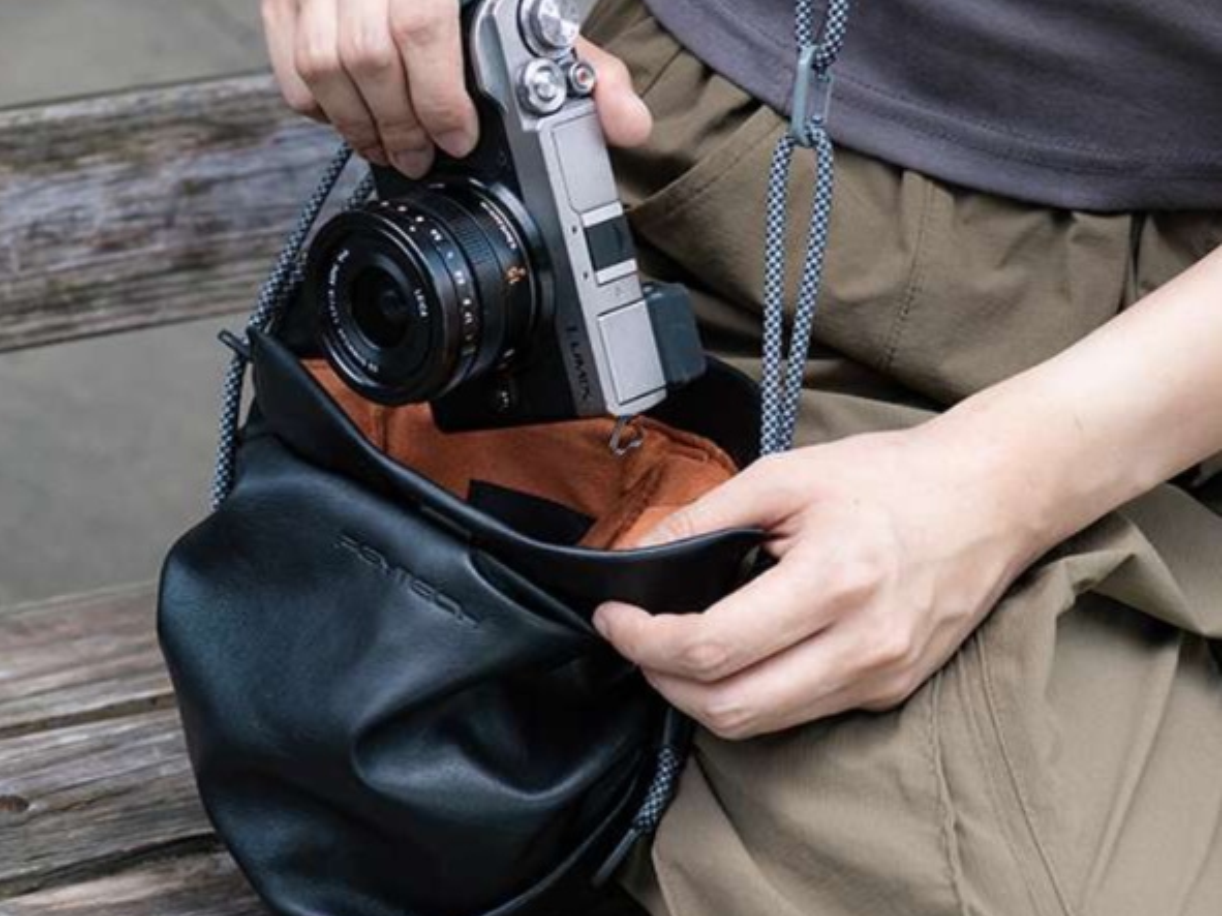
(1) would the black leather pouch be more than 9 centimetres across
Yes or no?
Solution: yes
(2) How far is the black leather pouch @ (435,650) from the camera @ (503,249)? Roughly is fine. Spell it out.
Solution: eleven centimetres
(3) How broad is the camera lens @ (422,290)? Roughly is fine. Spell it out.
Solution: six centimetres
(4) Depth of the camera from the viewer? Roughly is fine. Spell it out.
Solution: one hundred fourteen centimetres
